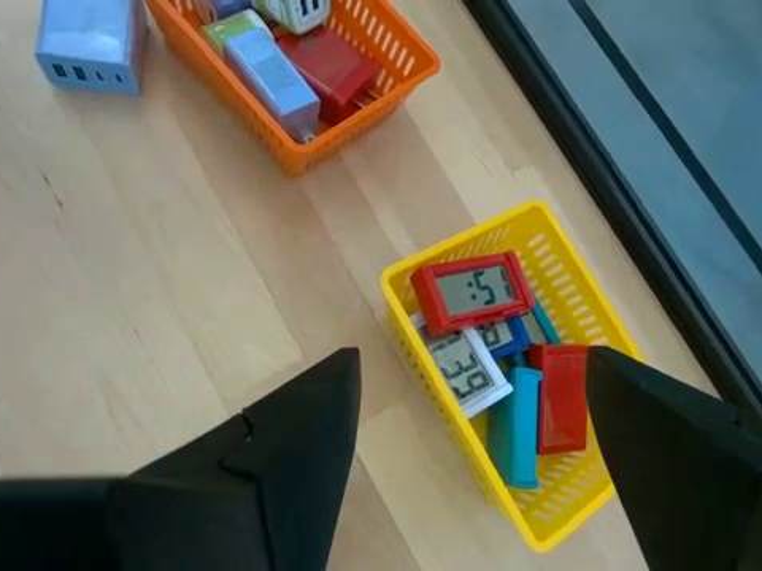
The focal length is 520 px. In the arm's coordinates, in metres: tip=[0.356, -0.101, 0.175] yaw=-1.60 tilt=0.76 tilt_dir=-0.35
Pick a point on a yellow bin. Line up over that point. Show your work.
Yellow bin: pixel (548, 509)
Spot straight below the gripper: (349, 433)
Error right in the picture ≈ 0.097 m
Error up in the picture ≈ -0.038 m
Picture right, in the arm's axes = (cos(yaw), sin(yaw)) = (cos(-1.60), sin(-1.60)) = (-0.029, -1.000)
Picture up, in the arm's axes = (-sin(yaw), cos(yaw)) = (1.000, -0.029)
Move = error right × picture right + error up × picture up = 0.097 × (-0.029, -1.000) + (-0.038) × (1.000, -0.029) = (-0.041, -0.096) m
Goal = tip + move = (0.356, -0.101) + (-0.041, -0.096) = (0.315, -0.197) m
Length of the move = √((-0.041)² + (-0.096)²) = 0.104 m
Lined up before the move (within 0.02 m)? 0.104 ≥ 0.02, so no
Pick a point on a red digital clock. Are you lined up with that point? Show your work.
Red digital clock: pixel (473, 292)
Spot straight below the gripper: (349, 433)
Error right in the picture ≈ 0.055 m
Error up in the picture ≈ 0.070 m
Picture right, in the arm's axes = (cos(yaw), sin(yaw)) = (cos(-1.60), sin(-1.60)) = (-0.029, -1.000)
Picture up, in the arm's axes = (-sin(yaw), cos(yaw)) = (1.000, -0.029)
Move = error right × picture right + error up × picture up = 0.055 × (-0.029, -1.000) + 0.070 × (1.000, -0.029) = (0.068, -0.057) m
Goal = tip + move = (0.356, -0.101) + (0.068, -0.057) = (0.424, -0.158) m
Length of the move = √(0.068² + (-0.057)²) = 0.089 m
Lined up (within 0.02 m)? 0.089 ≥ 0.02, so no
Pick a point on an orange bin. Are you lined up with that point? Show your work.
Orange bin: pixel (367, 22)
Spot straight below the gripper: (349, 433)
Error right in the picture ≈ -0.009 m, after correcting for the viewing angle (in raw pixels, the point is right of the landing spot)
Error up in the picture ≈ 0.247 m
Picture right, in the arm's axes = (cos(yaw), sin(yaw)) = (cos(-1.60), sin(-1.60)) = (-0.029, -1.000)
Picture up, in the arm's axes = (-sin(yaw), cos(yaw)) = (1.000, -0.029)
Move = error right × picture right + error up × picture up = -0.009 × (-0.029, -1.000) + 0.247 × (1.000, -0.029) = (0.247, 0.002) m
Goal = tip + move = (0.356, -0.101) + (0.247, 0.002) = (0.603, -0.099) m
Length of the move = √(0.247² + 0.002²) = 0.247 m
Lined up (within 0.02 m)? 0.247 ≥ 0.02, so no
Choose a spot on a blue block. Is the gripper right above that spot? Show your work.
Blue block: pixel (92, 30)
Spot straight below the gripper: (349, 433)
Error right in the picture ≈ -0.157 m
Error up in the picture ≈ 0.206 m
Picture right, in the arm's axes = (cos(yaw), sin(yaw)) = (cos(-1.60), sin(-1.60)) = (-0.029, -1.000)
Picture up, in the arm's axes = (-sin(yaw), cos(yaw)) = (1.000, -0.029)
Move = error right × picture right + error up × picture up = -0.157 × (-0.029, -1.000) + 0.206 × (1.000, -0.029) = (0.211, 0.151) m
Goal = tip + move = (0.356, -0.101) + (0.211, 0.151) = (0.567, 0.050) m
Length of the move = √(0.211² + 0.151²) = 0.259 m
Lined up (within 0.02 m)? 0.259 ≥ 0.02, so no
